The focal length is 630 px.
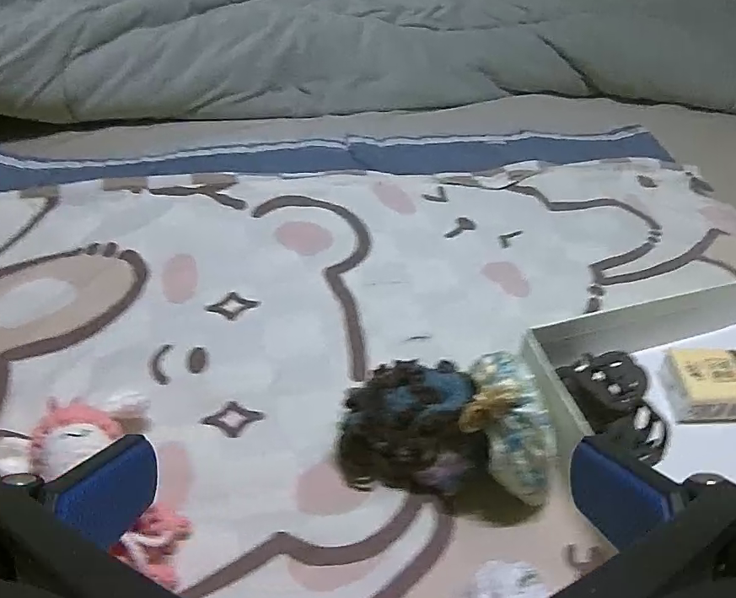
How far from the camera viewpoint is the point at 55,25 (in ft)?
1.925

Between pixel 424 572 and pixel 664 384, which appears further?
pixel 664 384

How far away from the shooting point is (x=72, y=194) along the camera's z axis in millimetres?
507

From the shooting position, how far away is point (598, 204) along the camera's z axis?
0.611 m

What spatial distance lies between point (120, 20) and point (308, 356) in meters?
0.484

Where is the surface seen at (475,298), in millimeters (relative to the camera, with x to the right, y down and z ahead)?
(84, -1, 491)

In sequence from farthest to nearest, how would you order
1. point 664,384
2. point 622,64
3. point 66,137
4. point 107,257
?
point 622,64, point 66,137, point 107,257, point 664,384

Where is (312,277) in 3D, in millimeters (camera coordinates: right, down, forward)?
(-43, -17, 483)

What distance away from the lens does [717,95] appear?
900mm

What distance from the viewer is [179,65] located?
0.657 meters

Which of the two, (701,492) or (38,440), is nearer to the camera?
(701,492)

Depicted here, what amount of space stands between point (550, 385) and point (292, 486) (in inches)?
6.54

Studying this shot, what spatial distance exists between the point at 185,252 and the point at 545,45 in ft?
1.980

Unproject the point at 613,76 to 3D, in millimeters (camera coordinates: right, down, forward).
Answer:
(368, -333, 850)

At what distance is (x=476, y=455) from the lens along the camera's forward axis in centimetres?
33.2

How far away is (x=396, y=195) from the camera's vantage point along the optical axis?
22.58 inches

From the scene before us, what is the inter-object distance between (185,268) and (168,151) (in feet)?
0.711

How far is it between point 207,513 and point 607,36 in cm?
84.8

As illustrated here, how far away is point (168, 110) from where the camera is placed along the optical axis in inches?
26.50

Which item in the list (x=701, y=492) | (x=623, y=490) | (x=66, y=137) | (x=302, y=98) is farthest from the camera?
(x=302, y=98)

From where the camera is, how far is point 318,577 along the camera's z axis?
301 millimetres

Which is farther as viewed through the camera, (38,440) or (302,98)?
(302,98)

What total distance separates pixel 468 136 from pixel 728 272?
0.340m
